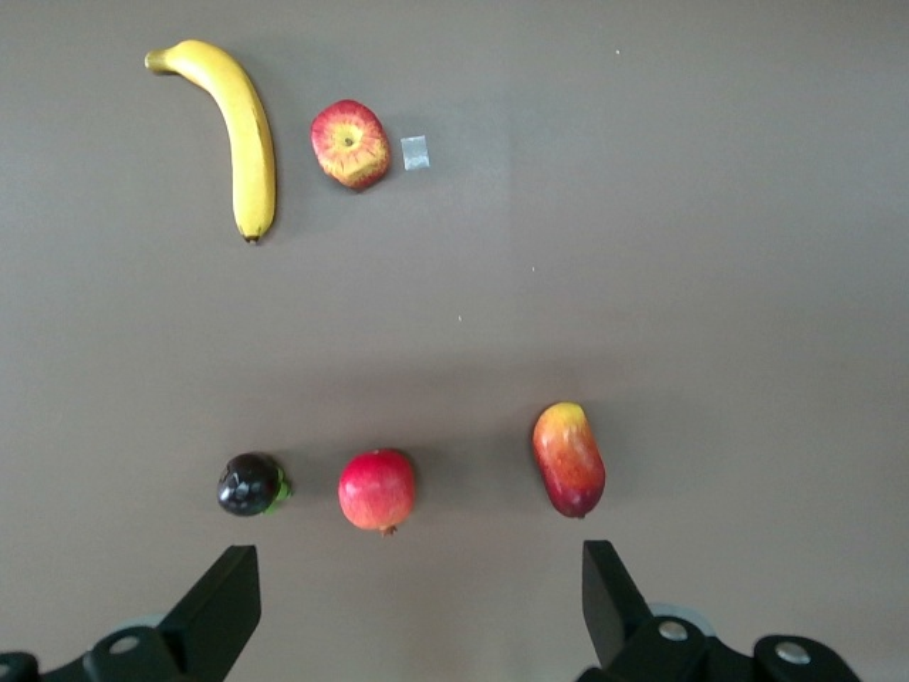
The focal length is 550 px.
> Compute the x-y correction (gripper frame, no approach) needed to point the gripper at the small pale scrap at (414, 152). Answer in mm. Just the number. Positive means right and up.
-34, 218
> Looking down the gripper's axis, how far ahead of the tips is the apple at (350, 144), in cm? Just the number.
33.7
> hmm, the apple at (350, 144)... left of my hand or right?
left
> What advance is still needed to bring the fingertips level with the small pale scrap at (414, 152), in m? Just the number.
0.392
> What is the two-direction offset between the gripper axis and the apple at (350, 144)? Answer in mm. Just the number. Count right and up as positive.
-86, 211
